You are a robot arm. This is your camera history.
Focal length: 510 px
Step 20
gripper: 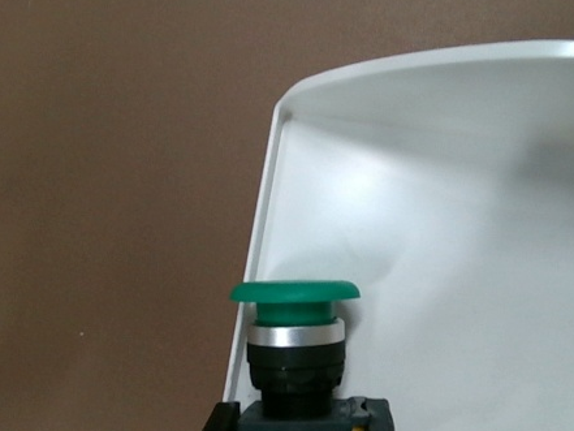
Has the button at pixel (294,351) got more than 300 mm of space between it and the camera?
no

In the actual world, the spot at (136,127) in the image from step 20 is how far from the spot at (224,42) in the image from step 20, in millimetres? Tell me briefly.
66 mm

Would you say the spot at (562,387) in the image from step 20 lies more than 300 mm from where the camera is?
no

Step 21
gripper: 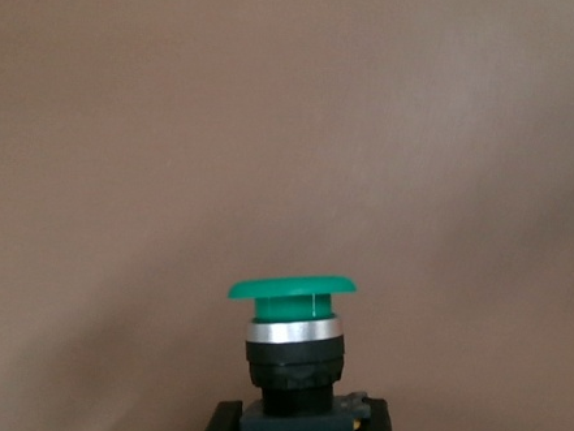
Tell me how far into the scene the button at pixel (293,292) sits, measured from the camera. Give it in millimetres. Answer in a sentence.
I'd estimate 142 mm.

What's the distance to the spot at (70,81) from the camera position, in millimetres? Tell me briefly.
Approximately 407 mm.

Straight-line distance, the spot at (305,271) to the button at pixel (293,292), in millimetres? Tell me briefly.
About 233 mm apart.

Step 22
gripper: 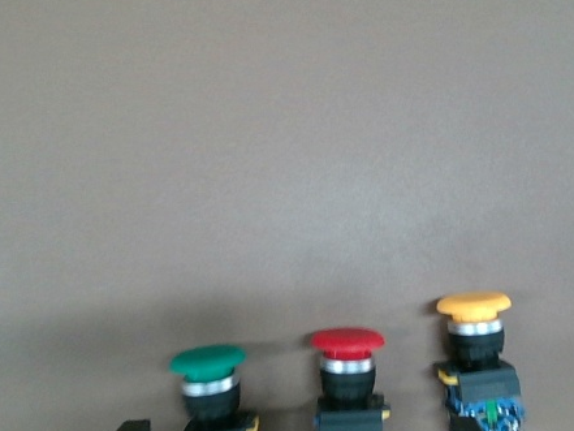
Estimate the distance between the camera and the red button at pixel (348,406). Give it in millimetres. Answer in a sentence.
That's 251 mm.

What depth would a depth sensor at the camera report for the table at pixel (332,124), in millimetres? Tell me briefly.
Depth: 286 mm.

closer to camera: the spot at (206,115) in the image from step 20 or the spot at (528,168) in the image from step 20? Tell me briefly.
Closer: the spot at (528,168) in the image from step 20

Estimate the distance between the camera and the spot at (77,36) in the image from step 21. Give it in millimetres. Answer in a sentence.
It's 411 mm away.

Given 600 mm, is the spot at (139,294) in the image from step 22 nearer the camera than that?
yes

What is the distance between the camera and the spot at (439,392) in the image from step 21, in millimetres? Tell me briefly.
Somewhere near 354 mm.

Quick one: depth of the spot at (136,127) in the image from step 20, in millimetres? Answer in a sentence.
That's 282 mm.

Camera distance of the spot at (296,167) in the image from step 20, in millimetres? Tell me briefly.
Roughly 189 mm.

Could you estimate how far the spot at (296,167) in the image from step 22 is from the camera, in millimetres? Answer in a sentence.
That's 284 mm.

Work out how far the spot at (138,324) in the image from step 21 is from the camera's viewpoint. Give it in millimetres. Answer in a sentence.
The spot at (138,324) in the image from step 21 sits about 379 mm away.

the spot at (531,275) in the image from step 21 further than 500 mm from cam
no

